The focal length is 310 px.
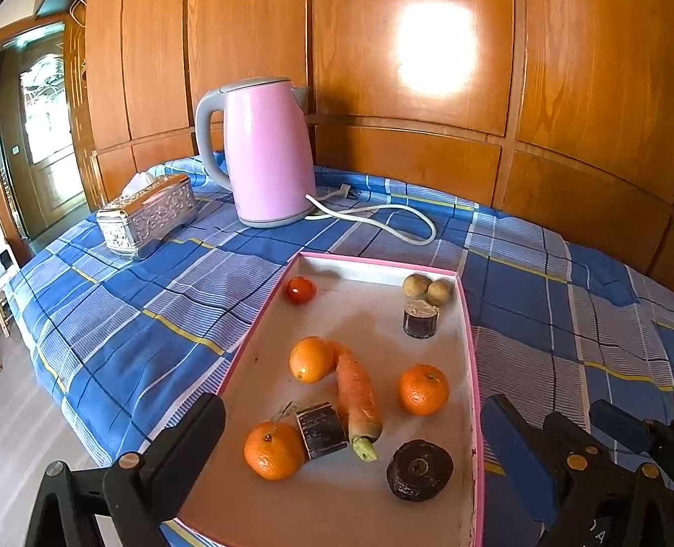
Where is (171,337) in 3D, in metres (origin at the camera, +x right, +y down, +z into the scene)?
(-0.180, 0.064, 0.291)

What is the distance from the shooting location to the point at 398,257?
40.8 cm

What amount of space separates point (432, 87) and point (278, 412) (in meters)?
0.540

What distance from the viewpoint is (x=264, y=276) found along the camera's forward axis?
0.376m

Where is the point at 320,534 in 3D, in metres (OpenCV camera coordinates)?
(-0.013, 0.161, 0.139)

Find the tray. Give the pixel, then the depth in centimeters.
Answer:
(467,357), 24.0 centimeters

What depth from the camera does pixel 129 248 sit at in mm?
434

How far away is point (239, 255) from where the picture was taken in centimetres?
42.5

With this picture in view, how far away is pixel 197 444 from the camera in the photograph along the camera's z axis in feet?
0.261

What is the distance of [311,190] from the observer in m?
0.510

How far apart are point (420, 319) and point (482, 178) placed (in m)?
0.366

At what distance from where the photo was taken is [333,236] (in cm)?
45.2

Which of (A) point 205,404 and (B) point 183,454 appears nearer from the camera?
(B) point 183,454

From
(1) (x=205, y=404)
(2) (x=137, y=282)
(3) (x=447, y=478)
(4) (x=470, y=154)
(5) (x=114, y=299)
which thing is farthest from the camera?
(4) (x=470, y=154)

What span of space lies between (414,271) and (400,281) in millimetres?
20

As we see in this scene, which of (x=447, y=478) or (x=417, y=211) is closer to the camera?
(x=447, y=478)

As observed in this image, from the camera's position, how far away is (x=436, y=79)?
440 mm

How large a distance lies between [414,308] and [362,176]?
14.75 inches
